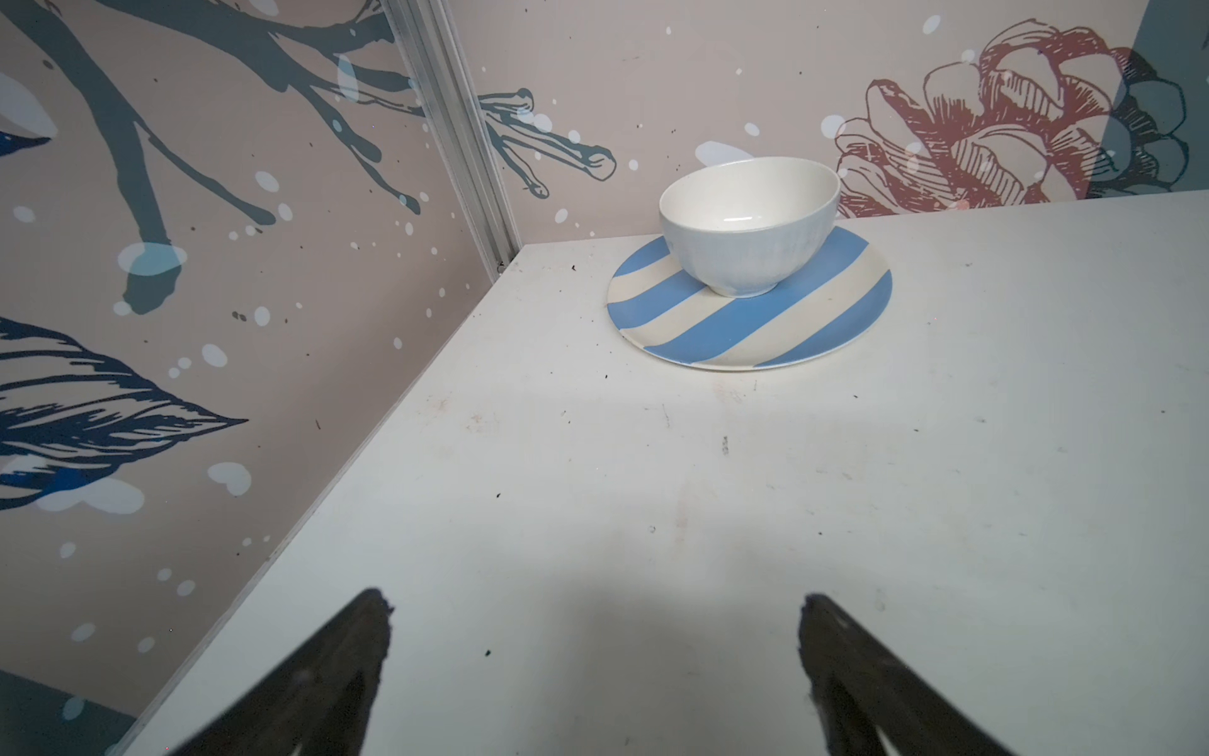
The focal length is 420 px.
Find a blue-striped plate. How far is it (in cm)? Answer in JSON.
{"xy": [703, 329], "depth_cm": 29.7}
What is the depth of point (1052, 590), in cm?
15.4
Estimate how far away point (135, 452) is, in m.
0.24
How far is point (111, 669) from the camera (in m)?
0.23
